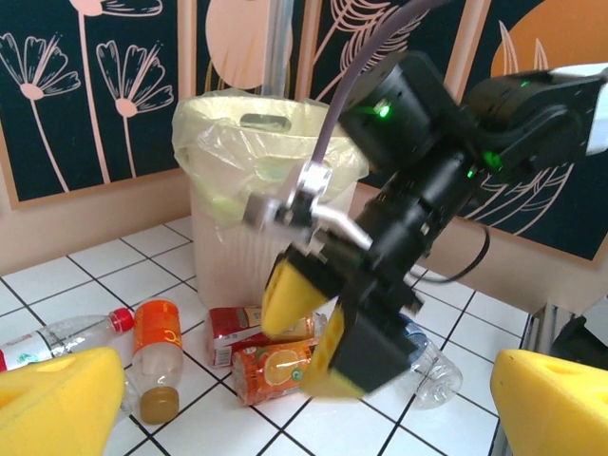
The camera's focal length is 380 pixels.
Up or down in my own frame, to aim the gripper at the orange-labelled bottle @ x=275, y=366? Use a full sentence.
In the gripper frame, the vertical direction toward the orange-labelled bottle @ x=275, y=366 is down.
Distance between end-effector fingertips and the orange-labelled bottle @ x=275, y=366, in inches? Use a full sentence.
The gap between the jaw tips and the orange-labelled bottle @ x=275, y=366 is about 14.3 inches.
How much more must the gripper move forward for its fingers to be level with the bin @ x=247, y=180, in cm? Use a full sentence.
In the pointing direction, the distance still to close between the jaws and the bin @ x=247, y=180 is 34.4 centimeters.
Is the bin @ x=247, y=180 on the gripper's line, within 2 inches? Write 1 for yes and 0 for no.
0
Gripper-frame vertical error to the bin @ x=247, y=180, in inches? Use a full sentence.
The up/down move of the end effector in its own frame that lines it up with the bin @ x=247, y=180 is 2.7 inches down.
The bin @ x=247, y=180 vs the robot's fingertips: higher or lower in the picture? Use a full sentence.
In the picture, the bin @ x=247, y=180 appears higher than the robot's fingertips.
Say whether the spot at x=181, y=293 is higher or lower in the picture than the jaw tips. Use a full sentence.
The spot at x=181, y=293 is higher in the picture.
